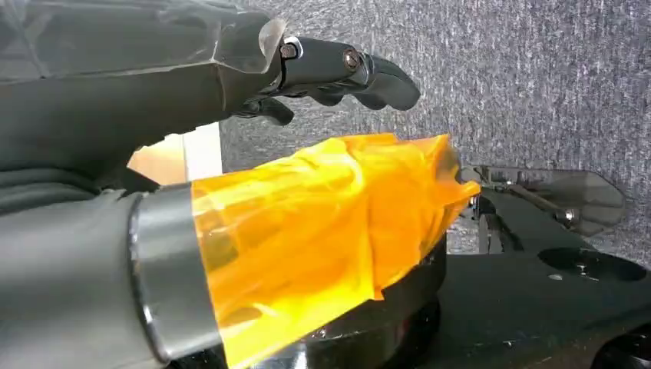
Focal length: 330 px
Operator: Please tell me the depth of the point at (404, 61) as seen from the camera. I need it in inches.
Robot: 26.1 inches
Operator: From the camera's point of view, which is nearer: the point at (531, 282) or the point at (542, 26)?
Robot: The point at (531, 282)
Operator: Which one's nearer, the point at (633, 21) or the point at (498, 29)?
Robot: The point at (633, 21)
